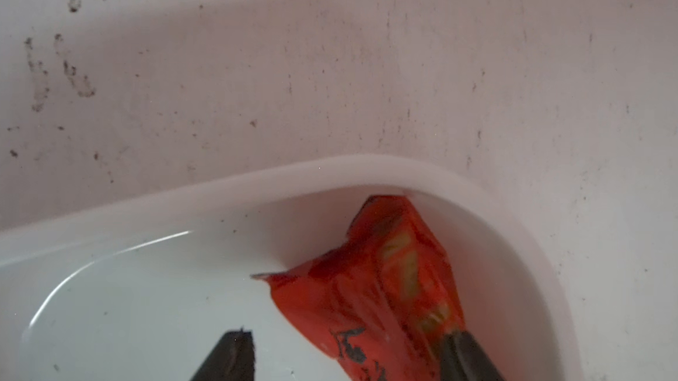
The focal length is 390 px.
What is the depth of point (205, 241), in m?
0.135
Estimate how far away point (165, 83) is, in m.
0.133
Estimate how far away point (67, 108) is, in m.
0.128
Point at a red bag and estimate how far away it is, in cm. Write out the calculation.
Pixel: (371, 301)
Endpoints: (346, 372), (456, 291)
Span in the image = √((456 - 346)² + (372 - 291)²) = 137 px
Actual span ≈ 3.8 cm
Depth = focal length × actual span / span in the image = 390 × 3.8 / 137 = 10.8 cm
